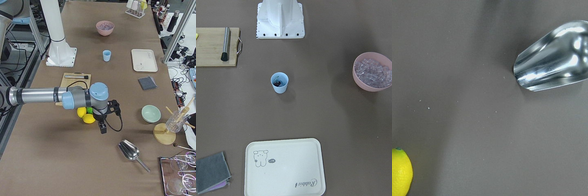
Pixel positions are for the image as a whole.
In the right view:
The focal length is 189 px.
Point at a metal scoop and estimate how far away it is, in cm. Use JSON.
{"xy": [558, 57], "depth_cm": 31.8}
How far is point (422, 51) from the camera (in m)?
0.333
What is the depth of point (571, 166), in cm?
34.8
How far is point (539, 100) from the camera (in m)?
0.345
